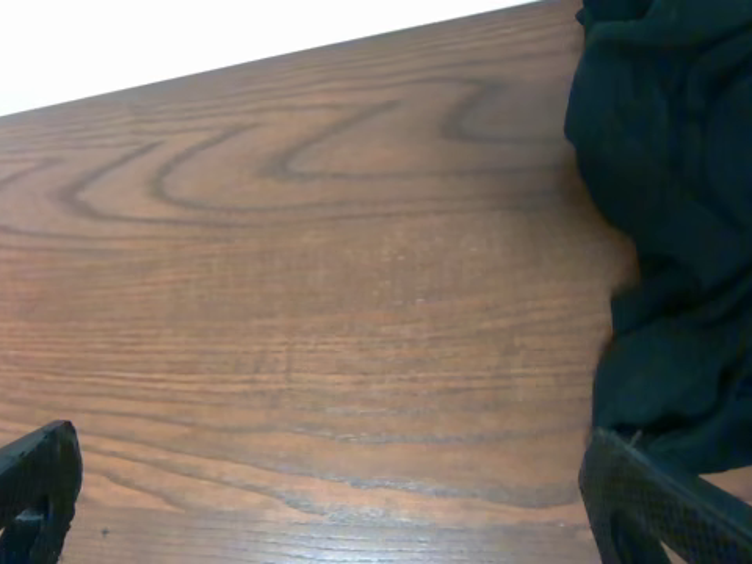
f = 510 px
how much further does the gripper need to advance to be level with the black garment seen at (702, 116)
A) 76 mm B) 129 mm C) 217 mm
C

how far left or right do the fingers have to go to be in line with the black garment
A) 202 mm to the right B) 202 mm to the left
A

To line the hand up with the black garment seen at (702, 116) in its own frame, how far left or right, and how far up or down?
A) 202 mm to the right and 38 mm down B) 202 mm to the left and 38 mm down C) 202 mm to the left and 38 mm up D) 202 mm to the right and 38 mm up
D

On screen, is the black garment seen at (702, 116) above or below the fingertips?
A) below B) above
B

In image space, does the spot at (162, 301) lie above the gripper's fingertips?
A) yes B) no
A

